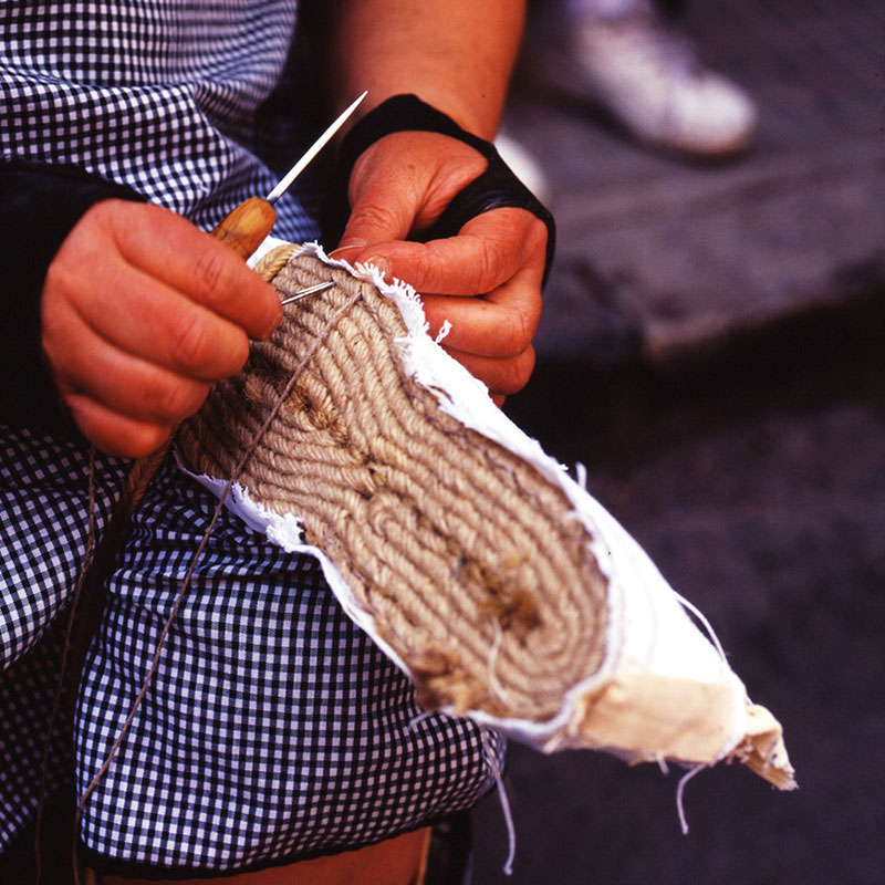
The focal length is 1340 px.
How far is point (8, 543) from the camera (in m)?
0.560
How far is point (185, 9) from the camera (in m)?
0.652
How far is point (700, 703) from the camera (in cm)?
45.1
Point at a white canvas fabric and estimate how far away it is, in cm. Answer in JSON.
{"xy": [644, 612], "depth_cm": 44.6}
